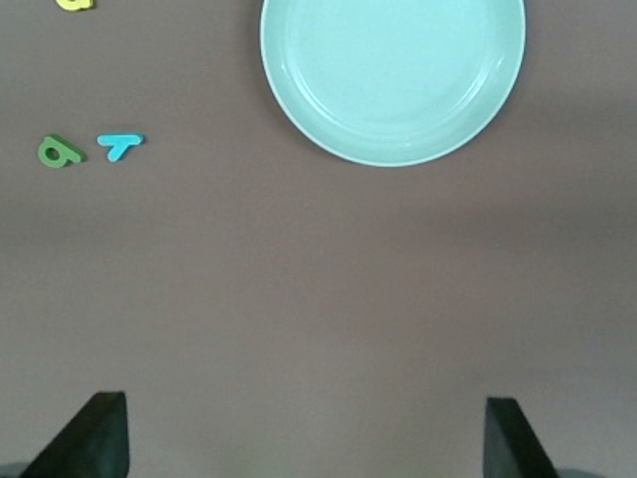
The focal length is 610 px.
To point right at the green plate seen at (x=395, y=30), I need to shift 4.8 cm right and 14.5 cm up.
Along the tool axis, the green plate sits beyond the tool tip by 32.8 cm.
